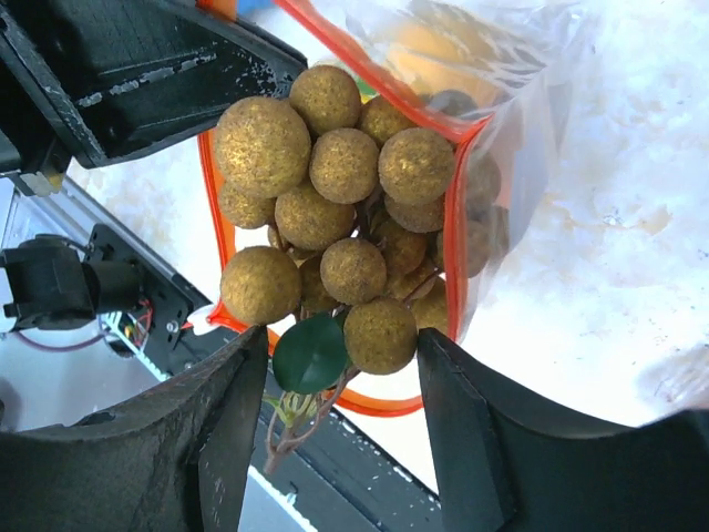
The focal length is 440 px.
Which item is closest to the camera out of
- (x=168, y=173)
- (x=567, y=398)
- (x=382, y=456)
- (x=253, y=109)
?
(x=253, y=109)

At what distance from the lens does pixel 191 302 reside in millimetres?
496

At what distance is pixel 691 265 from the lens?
0.921 ft

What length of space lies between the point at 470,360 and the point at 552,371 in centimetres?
25.7

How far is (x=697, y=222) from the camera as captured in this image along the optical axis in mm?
277

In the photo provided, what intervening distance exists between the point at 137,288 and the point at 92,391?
198 mm

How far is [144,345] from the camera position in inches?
21.16

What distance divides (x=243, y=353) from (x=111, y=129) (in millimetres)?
100

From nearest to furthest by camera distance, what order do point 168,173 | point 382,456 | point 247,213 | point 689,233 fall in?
point 247,213 < point 689,233 < point 382,456 < point 168,173

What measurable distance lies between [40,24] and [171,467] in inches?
5.29

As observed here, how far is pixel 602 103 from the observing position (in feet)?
0.975

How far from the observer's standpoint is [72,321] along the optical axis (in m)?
0.437

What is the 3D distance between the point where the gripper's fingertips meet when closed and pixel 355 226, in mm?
35

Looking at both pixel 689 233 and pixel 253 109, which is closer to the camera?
pixel 253 109

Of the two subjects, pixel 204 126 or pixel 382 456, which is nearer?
pixel 204 126

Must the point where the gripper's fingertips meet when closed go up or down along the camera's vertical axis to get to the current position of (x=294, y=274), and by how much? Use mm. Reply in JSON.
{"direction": "up", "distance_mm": 19}

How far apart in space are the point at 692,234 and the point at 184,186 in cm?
47.3

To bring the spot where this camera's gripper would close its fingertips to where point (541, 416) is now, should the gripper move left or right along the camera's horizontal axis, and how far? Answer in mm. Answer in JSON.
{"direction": "right", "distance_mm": 35}

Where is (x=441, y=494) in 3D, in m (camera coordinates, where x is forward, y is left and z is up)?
(0.110, -0.022, -0.057)

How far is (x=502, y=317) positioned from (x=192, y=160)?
0.369m

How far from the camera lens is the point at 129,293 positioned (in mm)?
506

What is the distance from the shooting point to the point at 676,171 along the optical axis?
0.281 metres

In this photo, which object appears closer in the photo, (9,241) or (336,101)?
(336,101)

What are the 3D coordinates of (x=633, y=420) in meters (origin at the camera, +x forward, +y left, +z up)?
(0.303, -0.197, -0.106)

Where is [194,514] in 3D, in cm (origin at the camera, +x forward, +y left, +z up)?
(7.6, 2.8, -4.3)

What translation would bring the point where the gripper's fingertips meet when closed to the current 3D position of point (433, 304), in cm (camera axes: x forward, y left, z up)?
(1.4, -3.3, 0.7)

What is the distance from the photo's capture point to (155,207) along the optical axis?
520 millimetres
